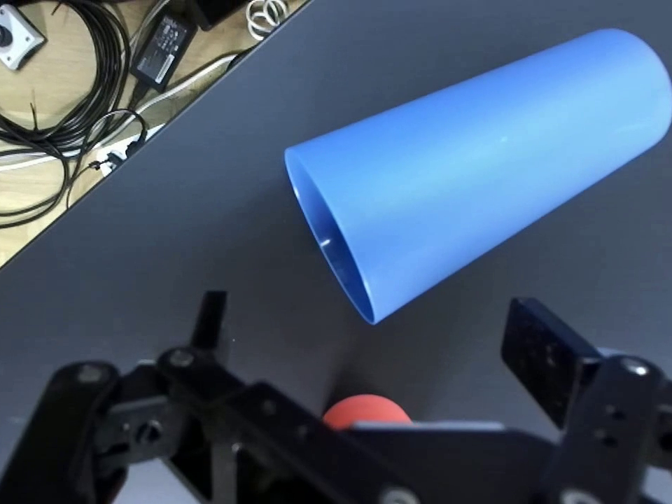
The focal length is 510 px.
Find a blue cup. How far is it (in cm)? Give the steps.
Position in the image: (481, 167)
Edges: (456, 84), (526, 226)
Size in pixels = sqrt((526 - 456)^2 + (226 - 84)^2) = 158 px
True size: about 7.0 cm
Depth = focal length * true size / size in pixels = 510 * 7.0 / 158 = 22.6 cm
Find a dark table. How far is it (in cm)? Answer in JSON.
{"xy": [136, 232], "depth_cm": 27.8}
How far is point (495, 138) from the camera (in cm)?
20.8
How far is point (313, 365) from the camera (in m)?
0.300
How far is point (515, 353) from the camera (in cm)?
15.3
